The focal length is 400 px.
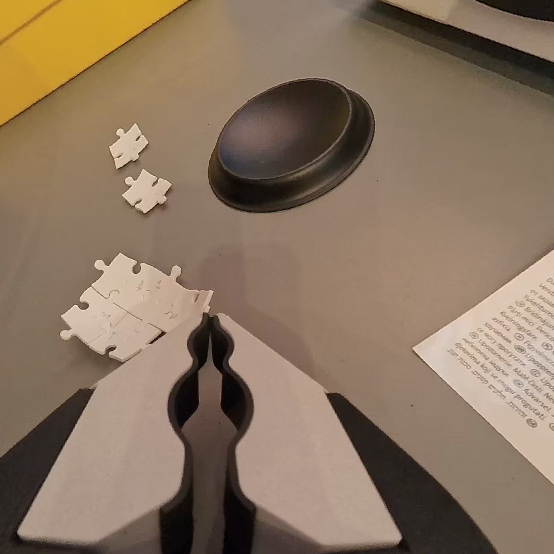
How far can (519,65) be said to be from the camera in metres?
0.233

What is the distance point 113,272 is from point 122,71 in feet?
0.722

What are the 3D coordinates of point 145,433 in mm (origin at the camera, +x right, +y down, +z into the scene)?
(-27, 32, 75)

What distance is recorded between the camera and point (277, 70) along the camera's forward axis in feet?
0.954

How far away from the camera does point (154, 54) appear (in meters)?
0.356

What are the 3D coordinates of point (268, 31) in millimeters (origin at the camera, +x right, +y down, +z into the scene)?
(-11, -162, 320)

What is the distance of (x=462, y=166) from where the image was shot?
20.6 centimetres

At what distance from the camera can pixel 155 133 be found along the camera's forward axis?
29.4 cm

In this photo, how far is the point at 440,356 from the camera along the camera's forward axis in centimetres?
15.7

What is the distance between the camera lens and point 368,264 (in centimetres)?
18.9

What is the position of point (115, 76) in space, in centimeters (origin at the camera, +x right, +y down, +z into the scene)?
(-13.8, -16.1, 35.6)

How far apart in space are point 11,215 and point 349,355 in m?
0.276

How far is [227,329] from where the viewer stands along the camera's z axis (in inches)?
4.66

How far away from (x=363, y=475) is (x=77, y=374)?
0.170 m

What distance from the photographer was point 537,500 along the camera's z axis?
124mm
